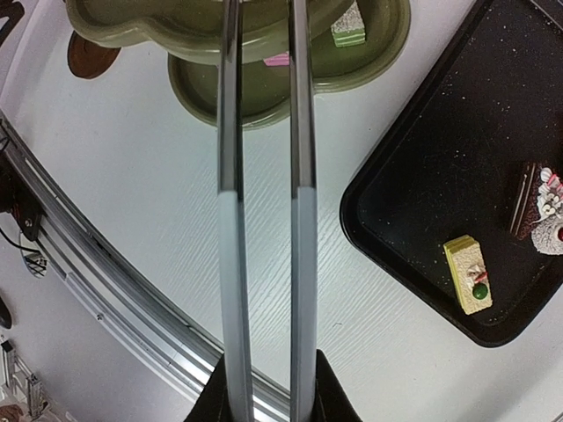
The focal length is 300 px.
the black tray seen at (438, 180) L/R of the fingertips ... Right
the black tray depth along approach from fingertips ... 172 mm
